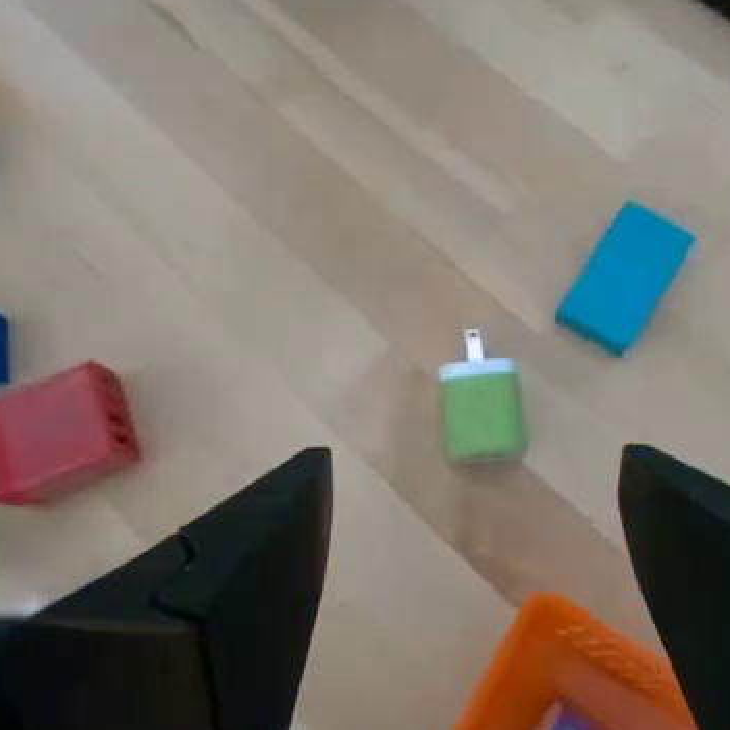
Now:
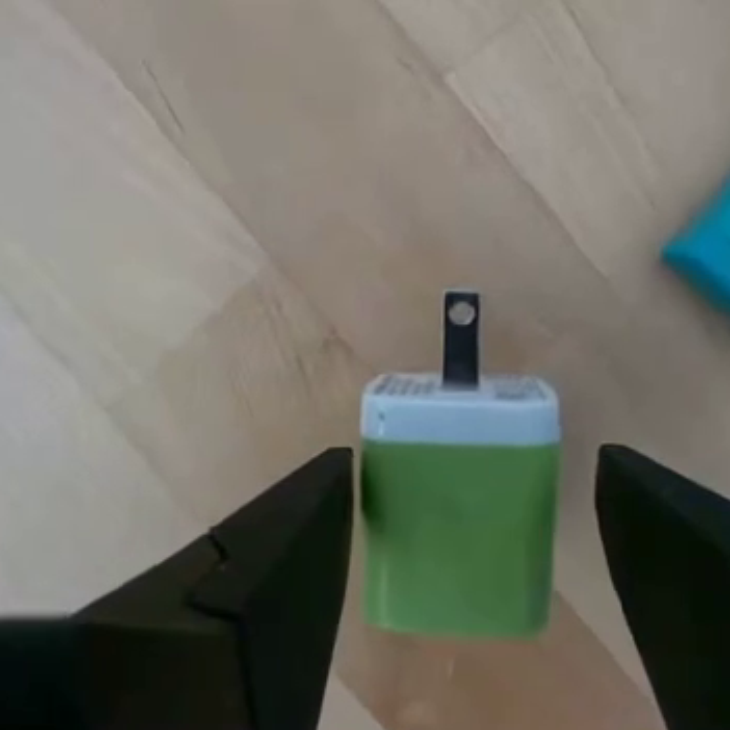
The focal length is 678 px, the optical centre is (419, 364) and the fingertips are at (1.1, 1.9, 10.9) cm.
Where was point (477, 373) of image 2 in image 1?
[481, 357]
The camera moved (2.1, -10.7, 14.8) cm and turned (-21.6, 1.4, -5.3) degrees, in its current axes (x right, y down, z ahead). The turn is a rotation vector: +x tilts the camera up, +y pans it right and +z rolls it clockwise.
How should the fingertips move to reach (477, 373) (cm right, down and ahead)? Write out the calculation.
In image 1: (481, 357)
Lens distortion: small
With the camera's turn undone = (481, 357) rotated by (21.6, -1.4, 5.3) degrees = (481, 94)
Disparity in y = 94 - 373 = -279 px
Pixels from centre = 94 - 364 = -270 px
Depth = (focal length * move down - pixels from centre * move ahead) / disparity = (678 * (-10.7) - (-270) * 14.8) / (-279) = (-7254.6 - (-3996)) / (-279) = -3258.6 / (-279) = 11.7 cm
Right of the camera = (x - centre x) * depth / focal length = (477 - 419) * 11.7 / 678 = 1.0 cm
Down from the camera = (y - centre y) * depth / focal length = (373 - 364) * 11.7 / 678 = 0.2 cm
Offset = (right, down, depth) - fingertips = (1.0, 0.2, 11.7) - (1.1, 1.9, 10.9) = (-0.1, -1.7, 0.8) cm
Between the fingers? maybe
